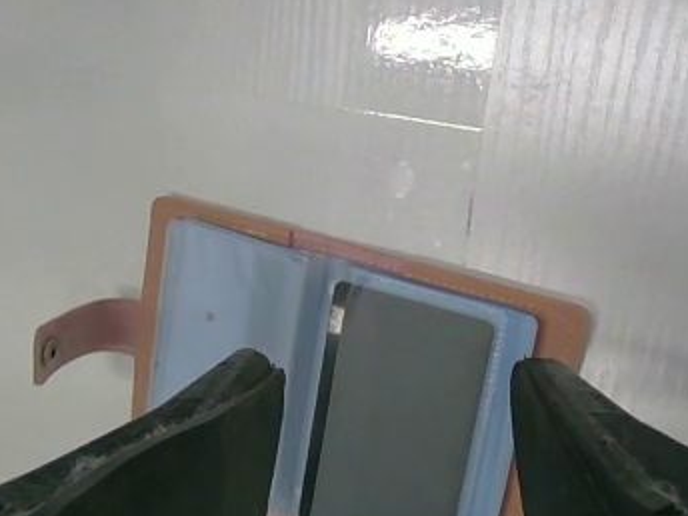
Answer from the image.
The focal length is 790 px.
> What is the distance between the camera and the surface at (131, 301)?
Around 11.8 inches.
> Which lies at the greater depth: the surface at (297, 155) or the surface at (67, 69)?
The surface at (67, 69).
> What's the camera's distance to the surface at (617, 461)?
Around 3.4 inches.
> please estimate depth for the surface at (681, 475)
Around 3.2 inches.
> Give me the range from the camera to the surface at (527, 197).
Around 9.0 inches.
> Distance of the surface at (197, 315) from the lens?
Around 11.1 inches.
